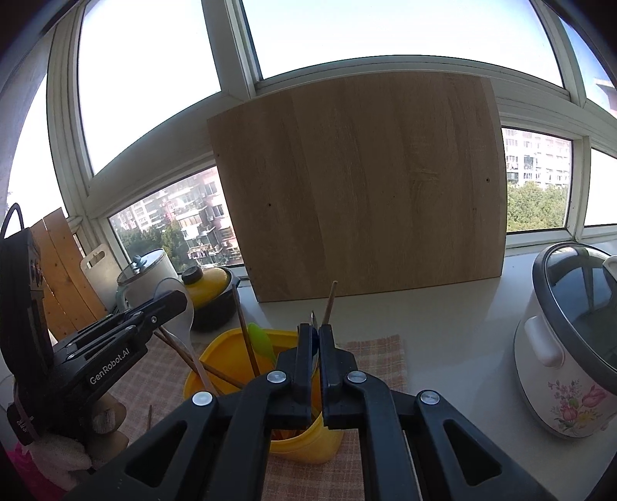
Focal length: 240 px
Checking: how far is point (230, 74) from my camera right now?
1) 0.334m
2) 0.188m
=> 1) 0.334m
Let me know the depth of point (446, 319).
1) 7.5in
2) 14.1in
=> 2) 14.1in
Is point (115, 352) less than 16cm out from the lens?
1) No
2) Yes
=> 2) Yes
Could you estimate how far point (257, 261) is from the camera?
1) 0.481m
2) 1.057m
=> 1) 0.481m
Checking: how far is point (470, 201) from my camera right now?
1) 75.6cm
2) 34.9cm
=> 2) 34.9cm
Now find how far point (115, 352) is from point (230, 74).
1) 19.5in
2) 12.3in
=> 1) 19.5in
